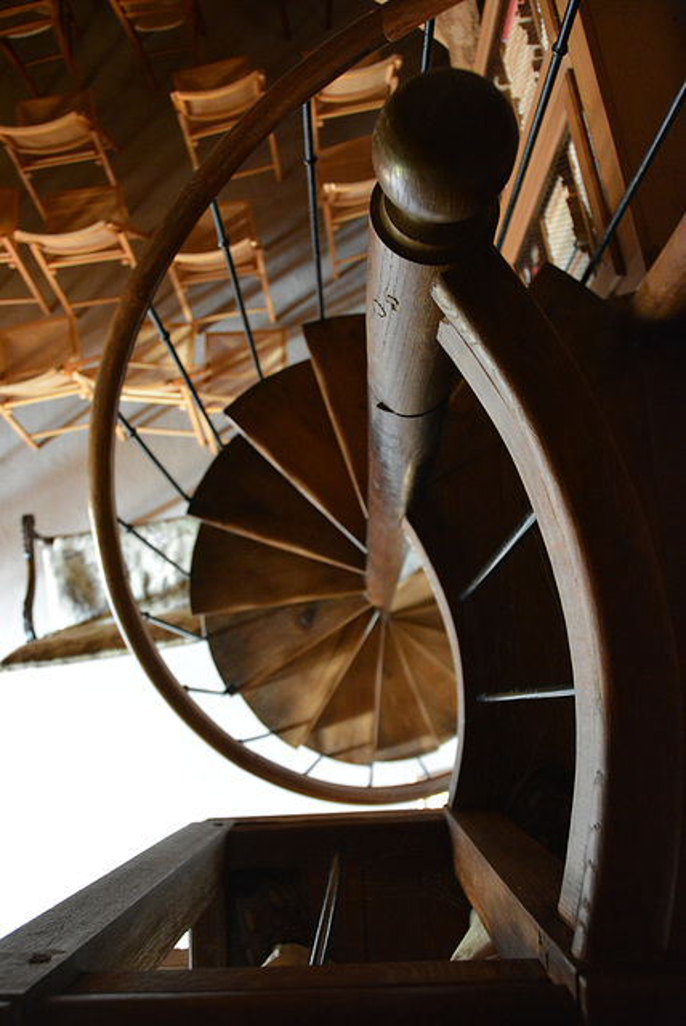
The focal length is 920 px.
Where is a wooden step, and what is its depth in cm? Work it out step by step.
Location: (343, 387)
Opposite edges: (332, 318), (364, 508)
Size in pixels = sqrt((364 - 332)^2 + (508 - 318)^2) = 193 px
Physical size: about 56.1 cm
Distance = focal length * physical size / size in pixels = 920 * 56.1 / 193 = 267.4 cm
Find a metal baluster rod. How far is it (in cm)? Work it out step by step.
Location: (313, 202)
Opposite edges: (308, 100), (321, 319)
Size in pixels = sqrt((321 - 308)^2 + (319 - 100)^2) = 219 px
Physical size: about 50.8 cm
Distance = focal length * physical size / size in pixels = 920 * 50.8 / 219 = 213.4 cm
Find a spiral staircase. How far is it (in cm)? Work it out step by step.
Location: (314, 573)
Opposite edges: (270, 377), (356, 762)
Size in pixels = sqrt((356 - 270)^2 + (762 - 377)^2) = 394 px
Physical size: about 133.3 cm
Distance = focal length * physical size / size in pixels = 920 * 133.3 / 394 = 311.3 cm
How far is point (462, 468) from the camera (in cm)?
202.4
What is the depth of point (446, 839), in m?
1.844
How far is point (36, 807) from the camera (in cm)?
461.7
